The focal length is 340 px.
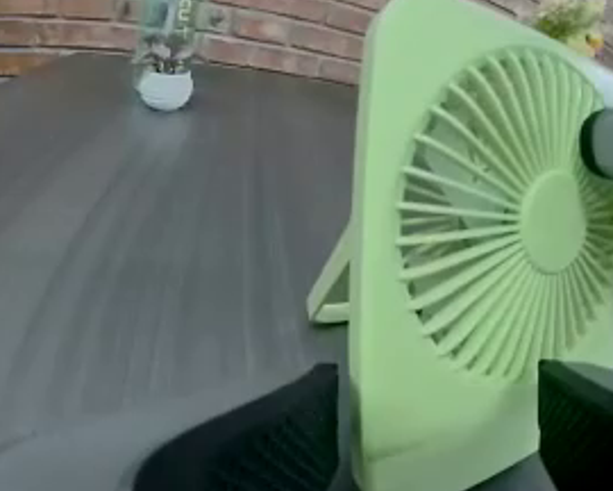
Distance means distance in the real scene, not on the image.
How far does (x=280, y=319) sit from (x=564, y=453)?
5.21 inches

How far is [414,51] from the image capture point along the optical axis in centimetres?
7.7

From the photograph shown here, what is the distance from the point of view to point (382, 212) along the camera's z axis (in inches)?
3.70

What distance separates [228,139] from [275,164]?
0.232 feet

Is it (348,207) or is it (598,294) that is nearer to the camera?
(598,294)

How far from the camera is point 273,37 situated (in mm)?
675

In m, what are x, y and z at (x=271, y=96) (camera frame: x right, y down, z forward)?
(-0.067, -0.233, 0.544)

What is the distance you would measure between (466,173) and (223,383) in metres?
0.123

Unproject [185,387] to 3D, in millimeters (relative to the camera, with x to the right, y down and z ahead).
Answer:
(-50, 55, 142)

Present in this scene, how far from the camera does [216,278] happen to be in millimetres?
195

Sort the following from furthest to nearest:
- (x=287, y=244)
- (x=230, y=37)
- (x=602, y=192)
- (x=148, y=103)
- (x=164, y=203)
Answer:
(x=230, y=37), (x=148, y=103), (x=164, y=203), (x=287, y=244), (x=602, y=192)

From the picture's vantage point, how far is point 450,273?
0.297 ft

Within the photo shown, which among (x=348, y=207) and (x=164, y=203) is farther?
(x=348, y=207)

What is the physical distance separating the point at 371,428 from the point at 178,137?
1.070ft

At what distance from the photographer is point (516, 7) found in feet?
2.106

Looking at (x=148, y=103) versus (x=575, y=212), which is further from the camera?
(x=148, y=103)

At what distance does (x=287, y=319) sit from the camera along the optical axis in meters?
0.175

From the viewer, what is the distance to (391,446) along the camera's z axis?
0.108 metres

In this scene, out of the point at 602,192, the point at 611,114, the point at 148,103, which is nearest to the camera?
the point at 611,114

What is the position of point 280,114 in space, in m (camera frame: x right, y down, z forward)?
(-0.042, -0.173, 0.464)

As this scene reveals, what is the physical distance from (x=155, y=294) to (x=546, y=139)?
0.609ft

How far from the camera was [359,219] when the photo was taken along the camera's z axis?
9.7 centimetres

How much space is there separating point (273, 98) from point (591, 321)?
1.739ft
